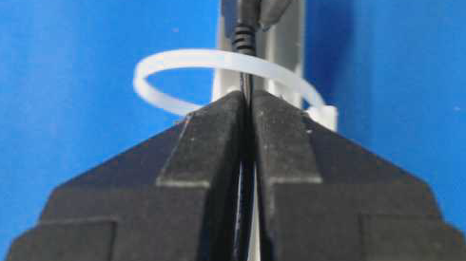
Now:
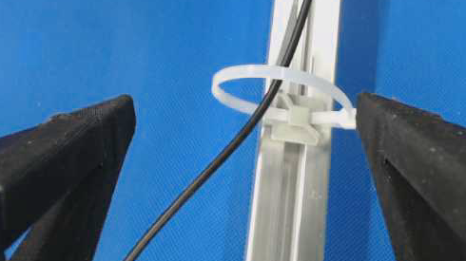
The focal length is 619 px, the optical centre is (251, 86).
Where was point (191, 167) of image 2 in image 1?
hidden
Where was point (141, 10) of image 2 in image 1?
[66, 0]
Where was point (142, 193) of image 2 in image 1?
hidden
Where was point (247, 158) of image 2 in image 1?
hidden
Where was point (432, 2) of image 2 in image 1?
out of view
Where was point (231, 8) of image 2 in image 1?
out of view
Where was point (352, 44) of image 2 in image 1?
[324, 30]
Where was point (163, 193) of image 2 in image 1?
hidden
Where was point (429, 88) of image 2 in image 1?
[419, 80]
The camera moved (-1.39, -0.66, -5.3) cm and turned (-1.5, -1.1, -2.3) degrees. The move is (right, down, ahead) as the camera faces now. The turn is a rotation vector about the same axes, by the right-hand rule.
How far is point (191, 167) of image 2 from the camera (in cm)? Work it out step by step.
Match in image 1: hidden, so can't triangulate
Depth ~ 27.2 cm
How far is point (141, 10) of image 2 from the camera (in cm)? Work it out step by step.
Match in image 1: (66, 0)
Lens distortion: small
Without the rotation = (66, 0) rotated by (1.5, 1.1, 2.3) degrees = (82, -23)
Shift in x = 82 - 141 = -59 px
Pixels from centre = 82 - 251 = -169 px
Depth = (focal length * move right - pixels from centre * move ahead) / shift = (619 * (-1.39) - (-169) * (-5.3)) / (-59) = (-860.41 - 895.7) / (-59) = -1756.11 / (-59) = 29.8 cm
